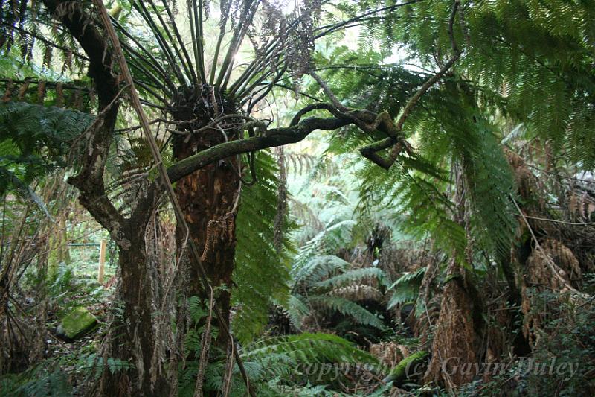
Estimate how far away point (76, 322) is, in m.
3.520
